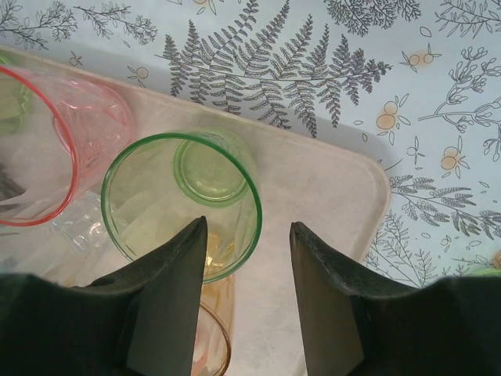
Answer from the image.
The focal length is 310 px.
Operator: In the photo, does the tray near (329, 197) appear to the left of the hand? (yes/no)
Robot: no
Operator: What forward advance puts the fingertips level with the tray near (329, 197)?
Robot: 0.068 m
